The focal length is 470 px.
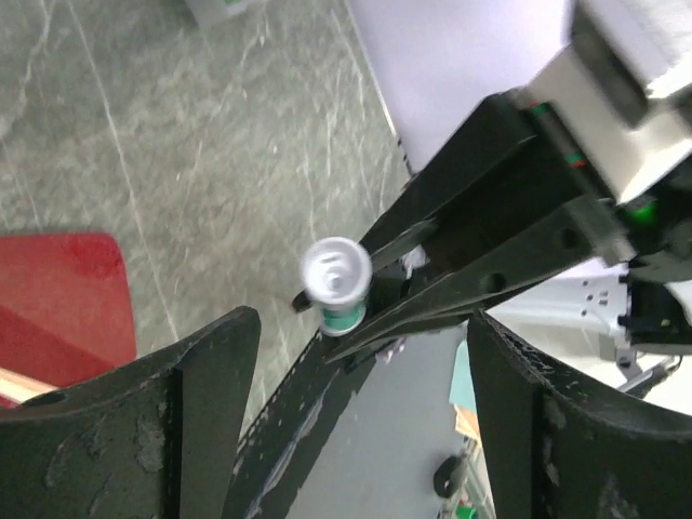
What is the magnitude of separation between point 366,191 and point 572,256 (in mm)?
547

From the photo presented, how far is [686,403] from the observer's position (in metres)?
1.12

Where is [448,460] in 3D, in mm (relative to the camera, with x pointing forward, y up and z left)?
(884, -388, -198)

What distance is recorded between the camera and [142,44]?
425 millimetres

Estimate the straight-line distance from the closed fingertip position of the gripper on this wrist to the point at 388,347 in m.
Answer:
0.59

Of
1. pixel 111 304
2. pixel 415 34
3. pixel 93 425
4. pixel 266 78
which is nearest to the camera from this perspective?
pixel 93 425

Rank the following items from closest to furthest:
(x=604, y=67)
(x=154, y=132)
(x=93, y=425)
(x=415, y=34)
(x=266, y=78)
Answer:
(x=93, y=425), (x=604, y=67), (x=154, y=132), (x=266, y=78), (x=415, y=34)

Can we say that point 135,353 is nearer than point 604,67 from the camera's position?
No

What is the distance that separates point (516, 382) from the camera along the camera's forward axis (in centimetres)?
9.2

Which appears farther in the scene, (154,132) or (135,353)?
(154,132)

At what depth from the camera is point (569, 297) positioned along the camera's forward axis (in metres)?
0.51

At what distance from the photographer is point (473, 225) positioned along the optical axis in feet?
0.66

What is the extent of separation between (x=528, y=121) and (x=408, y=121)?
0.66 m

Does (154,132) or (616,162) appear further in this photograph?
(154,132)

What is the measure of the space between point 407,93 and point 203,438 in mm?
751

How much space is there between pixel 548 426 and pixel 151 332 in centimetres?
40.7

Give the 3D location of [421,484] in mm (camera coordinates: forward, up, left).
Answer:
(804, -395, -133)

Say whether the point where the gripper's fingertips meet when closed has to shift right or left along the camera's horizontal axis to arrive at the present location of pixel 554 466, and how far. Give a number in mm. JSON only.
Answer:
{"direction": "right", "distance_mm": 28}

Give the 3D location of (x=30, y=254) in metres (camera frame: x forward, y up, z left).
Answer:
(0.347, 0.003, 0.223)

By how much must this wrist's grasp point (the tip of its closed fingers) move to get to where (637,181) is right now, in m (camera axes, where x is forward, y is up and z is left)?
(0.013, 0.047, -0.101)

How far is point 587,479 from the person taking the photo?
60 mm

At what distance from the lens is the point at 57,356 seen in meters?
0.36

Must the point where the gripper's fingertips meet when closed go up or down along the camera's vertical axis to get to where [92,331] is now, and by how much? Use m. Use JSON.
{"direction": "down", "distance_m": 0.038}

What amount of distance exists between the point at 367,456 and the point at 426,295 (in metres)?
0.56

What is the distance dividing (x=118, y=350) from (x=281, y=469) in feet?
0.81

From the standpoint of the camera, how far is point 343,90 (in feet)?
2.16

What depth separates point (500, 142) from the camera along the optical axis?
16.8 cm
